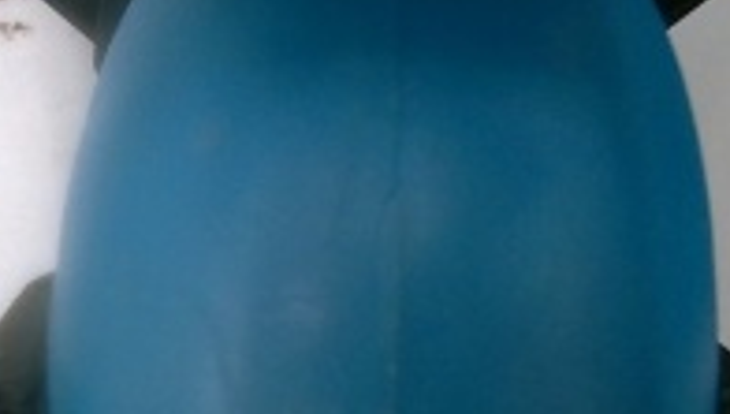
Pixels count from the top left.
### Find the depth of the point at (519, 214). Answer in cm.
6.6

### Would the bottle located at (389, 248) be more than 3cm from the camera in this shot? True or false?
True.

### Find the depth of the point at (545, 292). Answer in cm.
6.7

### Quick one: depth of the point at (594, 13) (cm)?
7.2

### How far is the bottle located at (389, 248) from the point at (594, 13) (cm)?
2.6

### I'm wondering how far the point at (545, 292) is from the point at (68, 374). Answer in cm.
4.2

